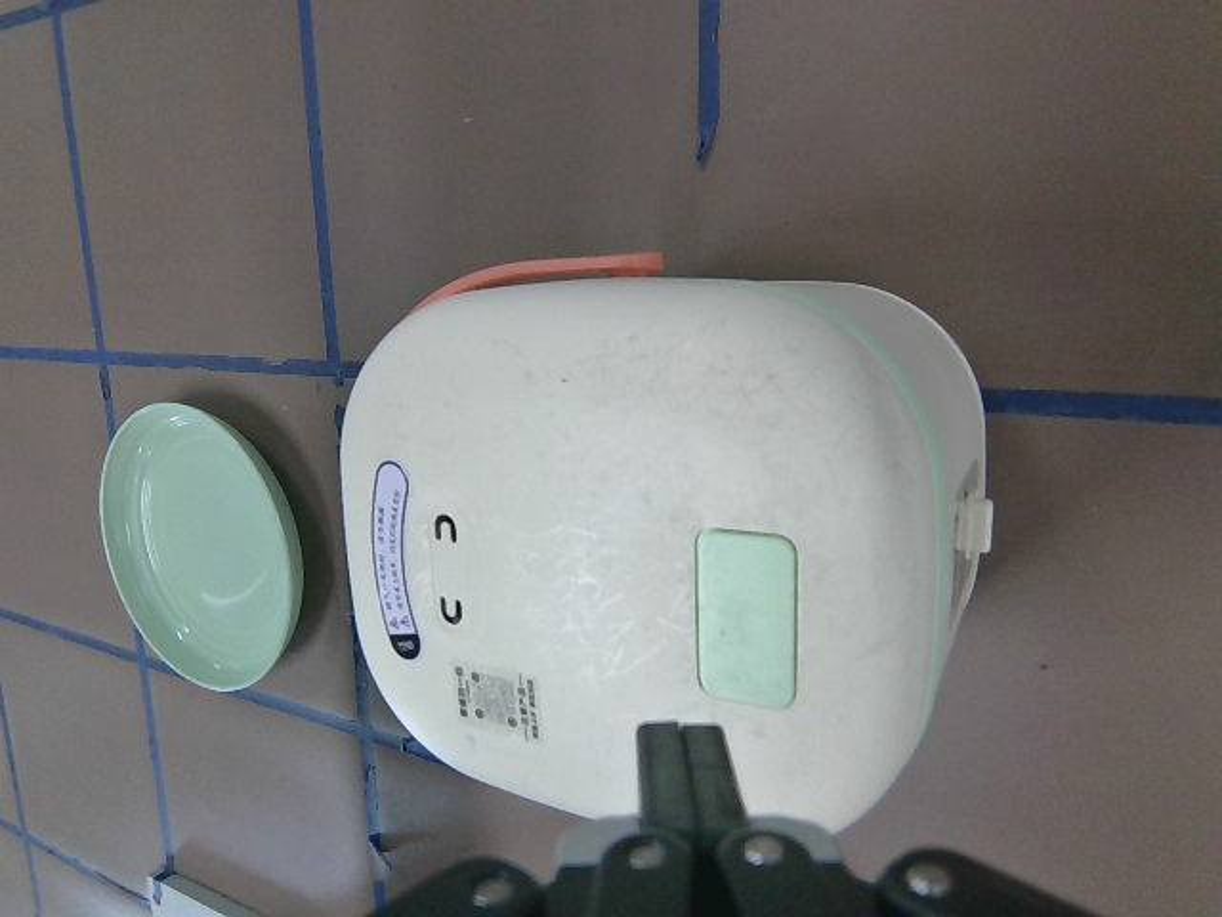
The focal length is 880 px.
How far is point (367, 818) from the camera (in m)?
0.60
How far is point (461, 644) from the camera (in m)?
0.26
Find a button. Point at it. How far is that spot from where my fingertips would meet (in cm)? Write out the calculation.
Where the fingertips would meet: pixel (682, 784), depth ≈ 16.0 cm
Button: pixel (745, 568), depth ≈ 21.5 cm
Forward = object depth − fingertip depth = 21.5 − 16.0 = 5.5 cm
Right of the fingertips ≈ 1.9 cm
Down from the fingertips ≈ -3.2 cm
Total distance = √(forward² + right² + down²) = √(5.5² + 1.9² + (-3.2)²) = 6.6 cm
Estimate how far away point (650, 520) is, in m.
0.22
